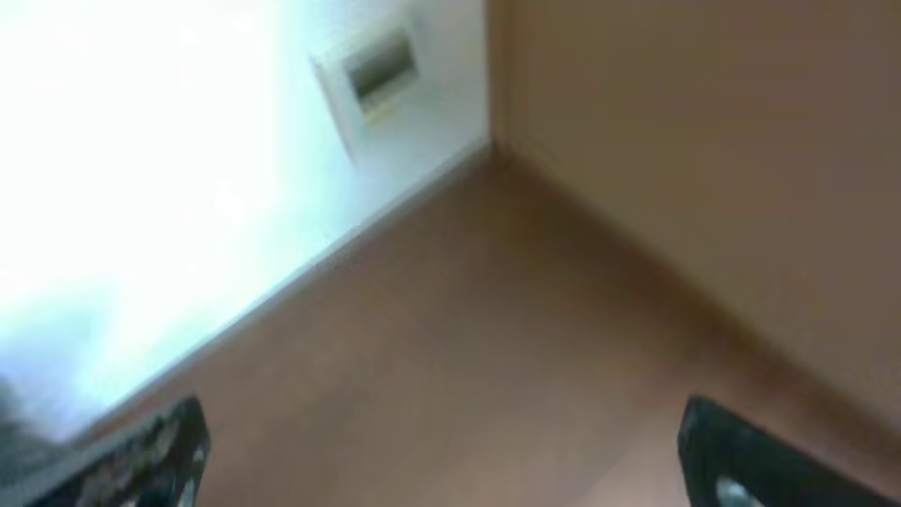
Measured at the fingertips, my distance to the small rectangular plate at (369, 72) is 0.44 metres.
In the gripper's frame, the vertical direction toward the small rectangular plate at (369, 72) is up.
